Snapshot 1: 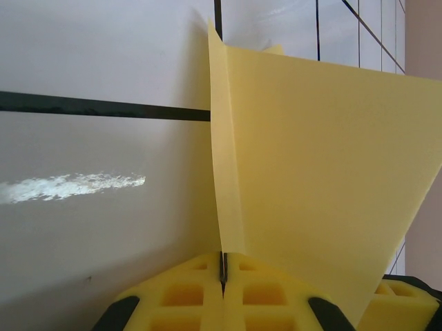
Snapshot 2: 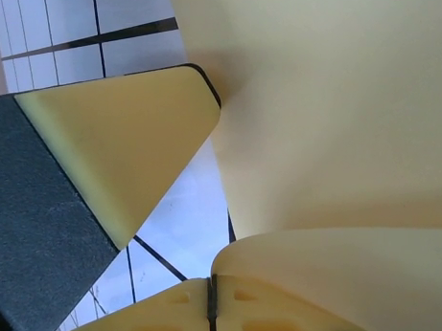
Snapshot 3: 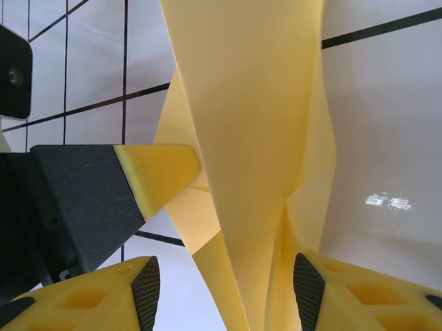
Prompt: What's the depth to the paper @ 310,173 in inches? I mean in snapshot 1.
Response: 4.0

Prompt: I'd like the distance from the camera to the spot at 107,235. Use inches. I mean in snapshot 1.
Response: 2.8

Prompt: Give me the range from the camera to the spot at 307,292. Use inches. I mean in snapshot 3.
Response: 3.2

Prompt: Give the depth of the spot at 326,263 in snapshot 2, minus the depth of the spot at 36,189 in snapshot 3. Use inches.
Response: -1.4

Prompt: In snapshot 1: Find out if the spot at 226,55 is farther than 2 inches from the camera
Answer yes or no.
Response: yes

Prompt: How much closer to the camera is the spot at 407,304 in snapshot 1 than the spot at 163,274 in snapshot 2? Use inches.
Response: 2.1

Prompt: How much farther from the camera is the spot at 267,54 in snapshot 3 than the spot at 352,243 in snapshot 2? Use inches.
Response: 1.5

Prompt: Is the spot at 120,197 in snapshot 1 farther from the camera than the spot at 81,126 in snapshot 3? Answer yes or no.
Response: no

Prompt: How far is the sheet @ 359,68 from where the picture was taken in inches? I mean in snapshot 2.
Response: 2.8

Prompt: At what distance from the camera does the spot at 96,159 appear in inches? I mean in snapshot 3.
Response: 4.4

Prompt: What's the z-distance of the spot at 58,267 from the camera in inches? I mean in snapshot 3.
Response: 4.8

